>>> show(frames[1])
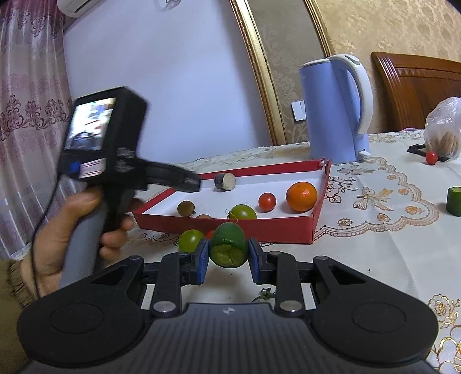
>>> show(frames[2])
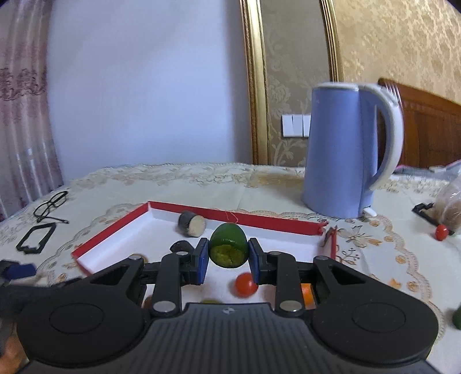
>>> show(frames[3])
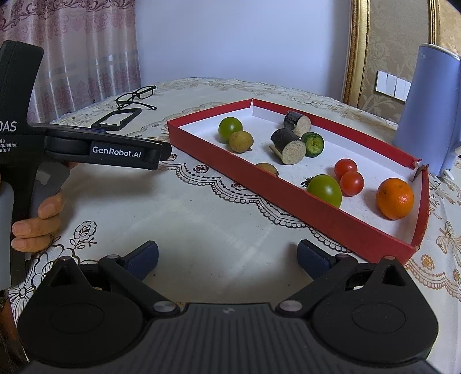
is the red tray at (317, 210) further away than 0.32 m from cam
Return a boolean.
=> False
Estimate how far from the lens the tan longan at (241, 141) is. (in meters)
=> Approximately 0.258 m
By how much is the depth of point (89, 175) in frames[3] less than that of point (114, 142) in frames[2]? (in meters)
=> 0.782 m
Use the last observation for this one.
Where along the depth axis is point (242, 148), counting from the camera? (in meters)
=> Approximately 0.261 m
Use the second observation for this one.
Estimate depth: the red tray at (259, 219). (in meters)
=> Approximately 0.310 m
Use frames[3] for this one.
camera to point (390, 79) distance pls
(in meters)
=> Approximately 0.583 m
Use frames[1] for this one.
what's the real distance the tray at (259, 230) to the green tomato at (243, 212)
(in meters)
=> Approximately 0.039 m
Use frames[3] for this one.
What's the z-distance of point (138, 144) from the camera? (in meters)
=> Approximately 0.133 m
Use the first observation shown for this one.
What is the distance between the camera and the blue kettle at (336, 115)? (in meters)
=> Approximately 0.388 m
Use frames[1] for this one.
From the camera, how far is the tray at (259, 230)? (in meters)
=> Approximately 0.240 m
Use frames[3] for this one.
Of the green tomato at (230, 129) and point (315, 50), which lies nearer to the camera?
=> The green tomato at (230, 129)
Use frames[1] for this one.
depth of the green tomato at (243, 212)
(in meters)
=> Approximately 0.270 m
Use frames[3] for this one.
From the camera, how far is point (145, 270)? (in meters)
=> Approximately 0.110 m
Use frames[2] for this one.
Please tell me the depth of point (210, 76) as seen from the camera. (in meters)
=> Approximately 0.876 m
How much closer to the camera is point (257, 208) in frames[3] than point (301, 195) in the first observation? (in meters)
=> 0.077 m
